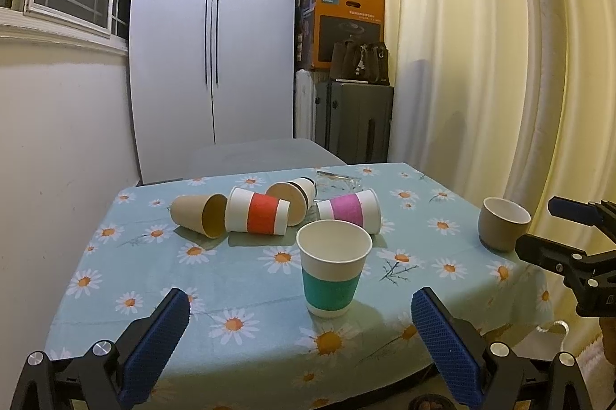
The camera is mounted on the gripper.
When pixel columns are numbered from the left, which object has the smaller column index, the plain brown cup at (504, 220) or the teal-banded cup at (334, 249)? The teal-banded cup
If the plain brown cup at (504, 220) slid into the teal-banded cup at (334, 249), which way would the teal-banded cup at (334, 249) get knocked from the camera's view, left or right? Left
